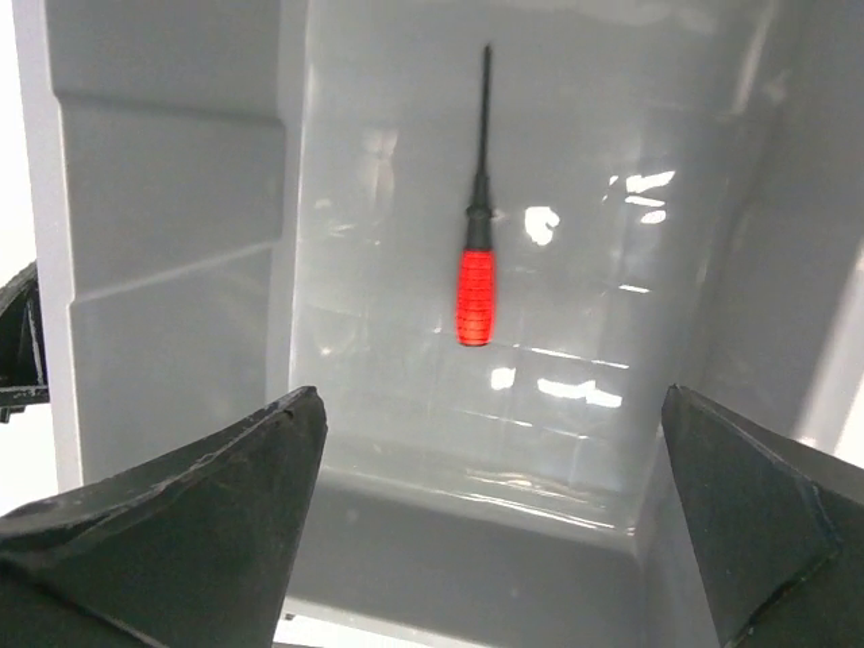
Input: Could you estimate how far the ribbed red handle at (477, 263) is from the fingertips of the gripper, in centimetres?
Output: 19.9 cm
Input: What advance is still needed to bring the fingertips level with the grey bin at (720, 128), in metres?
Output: 0.204 m
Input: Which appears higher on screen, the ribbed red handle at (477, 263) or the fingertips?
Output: the ribbed red handle at (477, 263)
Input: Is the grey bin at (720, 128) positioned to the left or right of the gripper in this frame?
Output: right
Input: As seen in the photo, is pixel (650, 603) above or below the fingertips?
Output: below
